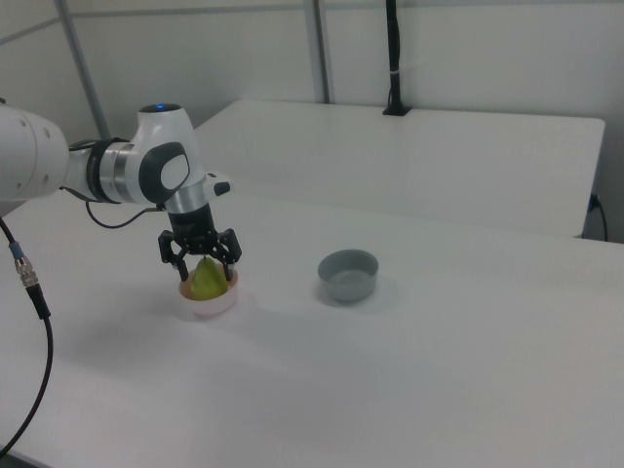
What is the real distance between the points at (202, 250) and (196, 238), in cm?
2.4
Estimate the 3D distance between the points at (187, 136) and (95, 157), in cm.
15.0
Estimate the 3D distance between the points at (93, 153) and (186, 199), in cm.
16.9
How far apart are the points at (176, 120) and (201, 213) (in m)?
0.17
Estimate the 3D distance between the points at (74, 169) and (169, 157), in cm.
14.4
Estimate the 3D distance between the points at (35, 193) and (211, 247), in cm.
42.1
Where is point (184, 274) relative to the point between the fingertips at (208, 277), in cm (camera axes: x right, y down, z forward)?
-4.6, -0.6, 0.1
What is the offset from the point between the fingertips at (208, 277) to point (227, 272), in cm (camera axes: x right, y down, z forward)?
4.2, -1.1, -3.0
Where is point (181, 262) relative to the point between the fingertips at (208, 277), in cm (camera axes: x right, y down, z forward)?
-4.9, -2.9, -0.9
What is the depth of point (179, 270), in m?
1.14
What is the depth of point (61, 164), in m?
0.72
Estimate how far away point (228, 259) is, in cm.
110.7
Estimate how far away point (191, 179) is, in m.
1.00
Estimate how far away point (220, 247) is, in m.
1.11
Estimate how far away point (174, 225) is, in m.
1.05
